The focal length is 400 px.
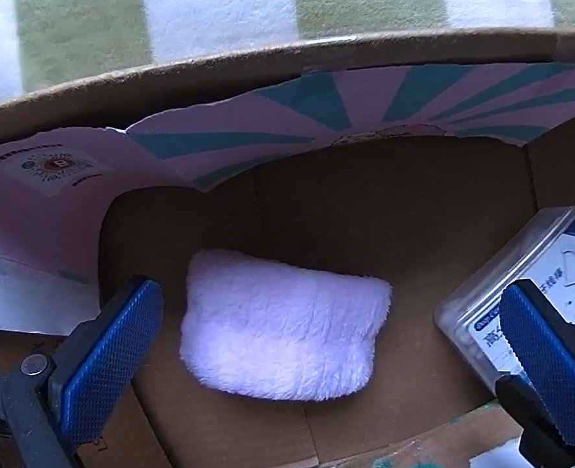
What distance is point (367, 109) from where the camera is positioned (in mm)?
113

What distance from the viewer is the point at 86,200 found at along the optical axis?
0.465 feet

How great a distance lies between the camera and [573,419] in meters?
0.065

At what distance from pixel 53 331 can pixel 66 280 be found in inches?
0.85

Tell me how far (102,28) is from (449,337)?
0.684 feet

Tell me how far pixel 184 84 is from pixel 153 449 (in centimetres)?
16.2

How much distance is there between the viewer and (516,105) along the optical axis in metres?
0.122

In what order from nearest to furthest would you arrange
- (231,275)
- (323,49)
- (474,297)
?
(323,49), (231,275), (474,297)

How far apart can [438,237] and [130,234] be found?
136 millimetres

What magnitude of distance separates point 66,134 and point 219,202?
85mm

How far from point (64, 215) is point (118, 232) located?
0.032 meters

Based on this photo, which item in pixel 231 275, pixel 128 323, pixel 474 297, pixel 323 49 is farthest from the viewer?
pixel 474 297

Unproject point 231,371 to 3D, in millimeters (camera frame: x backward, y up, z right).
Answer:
(-137, -49, -20)

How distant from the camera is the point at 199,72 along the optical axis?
2.93 inches

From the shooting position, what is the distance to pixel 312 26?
0.156 metres

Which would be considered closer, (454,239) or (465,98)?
(465,98)

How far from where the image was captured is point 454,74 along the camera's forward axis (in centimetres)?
8.9

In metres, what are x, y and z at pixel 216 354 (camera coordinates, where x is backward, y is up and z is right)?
(-0.138, -0.043, -0.026)

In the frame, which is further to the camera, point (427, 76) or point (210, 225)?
point (210, 225)

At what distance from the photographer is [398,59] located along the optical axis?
0.261ft

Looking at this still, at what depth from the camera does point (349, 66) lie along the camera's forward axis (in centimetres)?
8.0

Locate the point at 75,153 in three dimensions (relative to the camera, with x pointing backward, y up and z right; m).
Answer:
(-0.100, 0.020, -0.060)

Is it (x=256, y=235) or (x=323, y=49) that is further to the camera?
(x=256, y=235)
